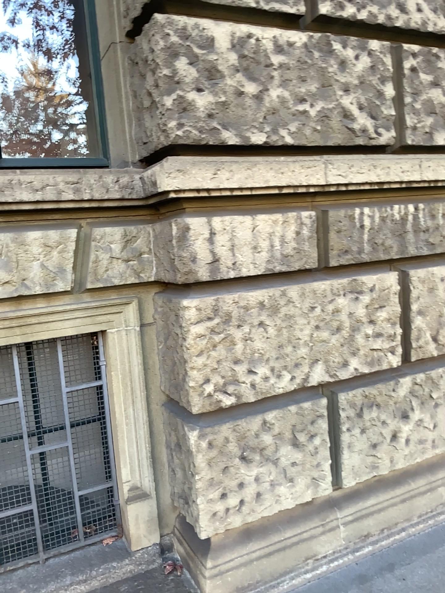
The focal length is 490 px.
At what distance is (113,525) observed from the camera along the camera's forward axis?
7.53 feet

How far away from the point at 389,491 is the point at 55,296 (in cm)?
182

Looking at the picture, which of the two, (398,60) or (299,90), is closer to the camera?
(299,90)

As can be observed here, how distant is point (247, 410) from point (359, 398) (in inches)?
22.2

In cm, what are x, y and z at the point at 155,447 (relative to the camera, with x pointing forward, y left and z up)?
(226, 30, -72)

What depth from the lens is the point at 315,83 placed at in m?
2.04

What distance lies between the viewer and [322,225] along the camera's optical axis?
210 cm

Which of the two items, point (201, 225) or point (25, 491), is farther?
point (25, 491)

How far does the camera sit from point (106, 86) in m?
2.11

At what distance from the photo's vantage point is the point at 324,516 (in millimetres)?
2236

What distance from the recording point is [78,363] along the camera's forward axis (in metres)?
2.21

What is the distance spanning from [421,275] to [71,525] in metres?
2.01

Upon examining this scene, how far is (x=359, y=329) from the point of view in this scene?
2.22 m

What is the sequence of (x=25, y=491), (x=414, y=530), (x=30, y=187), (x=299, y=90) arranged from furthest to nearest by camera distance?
(x=414, y=530), (x=25, y=491), (x=299, y=90), (x=30, y=187)

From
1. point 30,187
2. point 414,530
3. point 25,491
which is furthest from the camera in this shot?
point 414,530

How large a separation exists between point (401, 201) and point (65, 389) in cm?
177

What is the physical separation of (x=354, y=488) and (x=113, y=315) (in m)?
1.38

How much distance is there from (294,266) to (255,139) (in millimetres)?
540

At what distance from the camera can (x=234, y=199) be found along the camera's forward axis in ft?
6.55

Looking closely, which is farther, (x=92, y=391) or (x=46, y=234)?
(x=92, y=391)

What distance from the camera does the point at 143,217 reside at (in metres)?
2.02

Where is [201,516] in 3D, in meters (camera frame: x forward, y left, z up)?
(1.96, 0.08, -0.91)

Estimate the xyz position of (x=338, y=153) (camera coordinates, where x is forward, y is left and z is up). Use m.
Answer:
(2.10, -0.50, 0.58)
